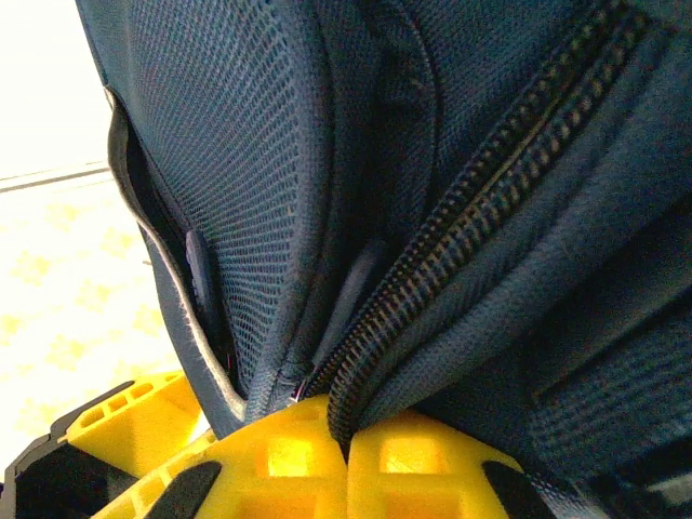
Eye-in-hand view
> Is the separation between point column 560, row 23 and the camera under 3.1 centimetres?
No.
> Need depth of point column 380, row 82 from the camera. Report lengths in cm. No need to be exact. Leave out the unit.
8
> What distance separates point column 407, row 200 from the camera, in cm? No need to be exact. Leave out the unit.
8
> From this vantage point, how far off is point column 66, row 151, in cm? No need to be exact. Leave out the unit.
63
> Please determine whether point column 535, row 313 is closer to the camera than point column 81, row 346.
Yes.
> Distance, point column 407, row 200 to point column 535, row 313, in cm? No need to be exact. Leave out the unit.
3
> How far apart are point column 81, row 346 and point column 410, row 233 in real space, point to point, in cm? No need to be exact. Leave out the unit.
72
